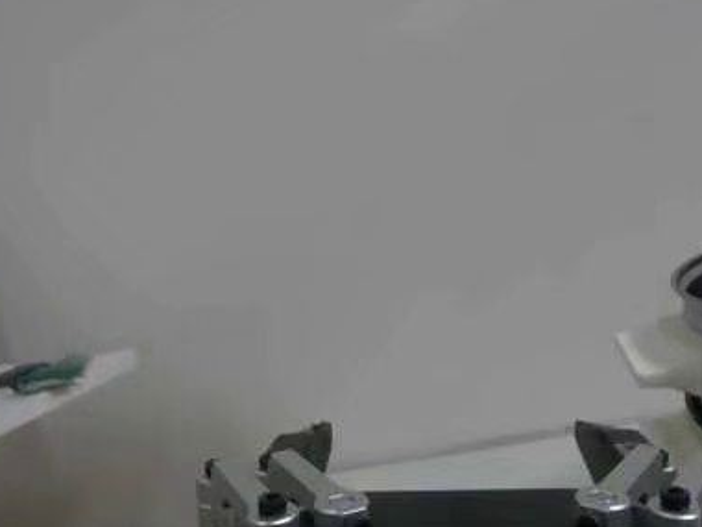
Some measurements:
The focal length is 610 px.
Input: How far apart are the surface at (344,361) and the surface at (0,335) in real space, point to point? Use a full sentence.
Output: The straight-line distance between the surface at (344,361) and the surface at (0,335) is 44.8 cm.
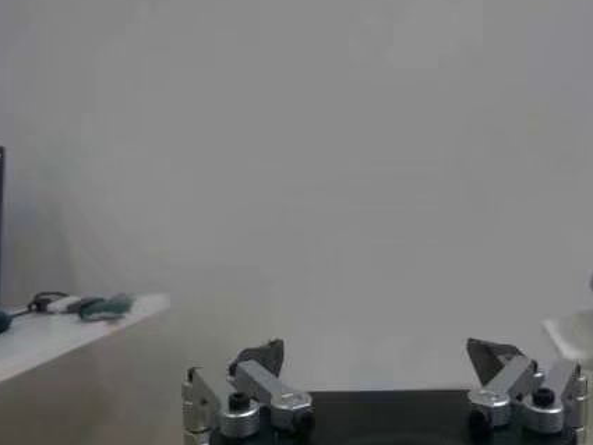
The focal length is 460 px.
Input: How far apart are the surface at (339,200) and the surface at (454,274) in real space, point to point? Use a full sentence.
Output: The straight-line distance between the surface at (339,200) and the surface at (454,274) is 20.3 cm.
